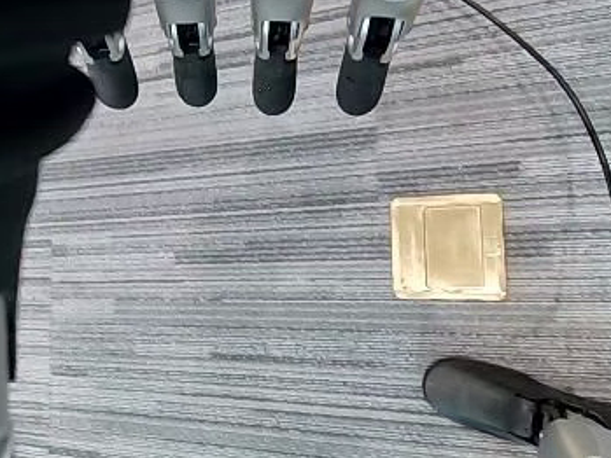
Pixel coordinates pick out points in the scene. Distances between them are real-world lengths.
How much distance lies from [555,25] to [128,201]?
50.0cm

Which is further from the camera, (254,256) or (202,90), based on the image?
(254,256)

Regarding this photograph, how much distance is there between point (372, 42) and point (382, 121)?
461mm

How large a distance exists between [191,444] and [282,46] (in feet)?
1.90

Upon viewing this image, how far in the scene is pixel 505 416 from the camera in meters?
0.54

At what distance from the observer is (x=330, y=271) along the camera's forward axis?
0.61 m

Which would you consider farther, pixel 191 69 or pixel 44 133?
pixel 191 69

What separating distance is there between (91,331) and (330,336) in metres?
0.31

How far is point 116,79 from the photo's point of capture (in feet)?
0.53

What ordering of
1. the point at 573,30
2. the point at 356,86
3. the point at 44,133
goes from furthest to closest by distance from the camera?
the point at 573,30 > the point at 356,86 > the point at 44,133

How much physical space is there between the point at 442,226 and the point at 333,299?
136mm

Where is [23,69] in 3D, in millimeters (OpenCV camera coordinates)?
(-27, -16, 51)

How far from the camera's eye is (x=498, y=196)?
580mm

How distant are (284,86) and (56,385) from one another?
0.64 meters

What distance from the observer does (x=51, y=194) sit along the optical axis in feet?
2.31

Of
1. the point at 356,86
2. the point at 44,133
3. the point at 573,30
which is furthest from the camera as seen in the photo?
the point at 573,30

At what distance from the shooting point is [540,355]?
1.867ft

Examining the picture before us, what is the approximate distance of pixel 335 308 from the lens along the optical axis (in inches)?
24.05

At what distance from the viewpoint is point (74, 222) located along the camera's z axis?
693 mm

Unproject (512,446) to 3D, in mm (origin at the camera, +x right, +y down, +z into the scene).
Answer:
(199, 214, 576)

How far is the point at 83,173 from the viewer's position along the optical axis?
2.271 feet

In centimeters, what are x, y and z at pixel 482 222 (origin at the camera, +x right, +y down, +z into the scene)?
(17.3, -0.6, 58.0)

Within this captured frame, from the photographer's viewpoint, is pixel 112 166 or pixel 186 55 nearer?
pixel 186 55
